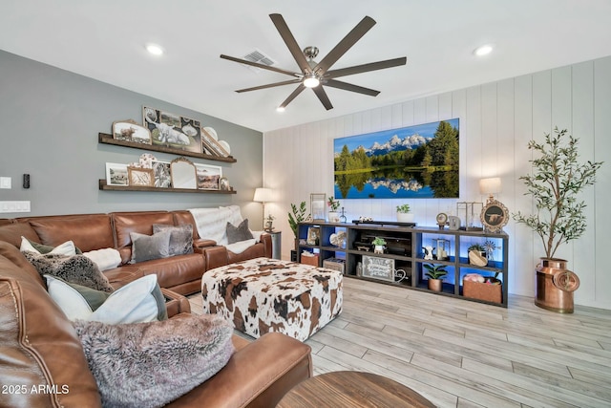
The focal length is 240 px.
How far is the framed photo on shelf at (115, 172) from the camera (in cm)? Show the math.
Opposite edges: (117, 163), (117, 185)
Actual span ≈ 29.3 cm
Apparent span = 185 − 163 = 22 px
Depth = focal length × actual span / apparent span = 240 × 29.3 / 22 = 319.6 cm
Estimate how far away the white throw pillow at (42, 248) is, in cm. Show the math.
Opposite edges: (20, 243), (77, 249)
Actual span ≈ 39.5 cm
Apparent span = √((77 − 20)² + (249 − 243)²) = 57 px
Depth = focal length × actual span / apparent span = 240 × 39.5 / 57 = 166.3 cm
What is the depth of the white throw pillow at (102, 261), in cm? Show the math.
Opposite edges: (83, 253), (121, 262)
Actual span ≈ 40.9 cm
Apparent span = √((121 − 83)² + (262 − 253)²) = 39 px
Depth = focal length × actual span / apparent span = 240 × 40.9 / 39 = 251.7 cm
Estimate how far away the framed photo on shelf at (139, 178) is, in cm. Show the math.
Opposite edges: (128, 177), (154, 177)
Actual span ≈ 36.4 cm
Apparent span = 154 − 128 = 26 px
Depth = focal length × actual span / apparent span = 240 × 36.4 / 26 = 336.0 cm
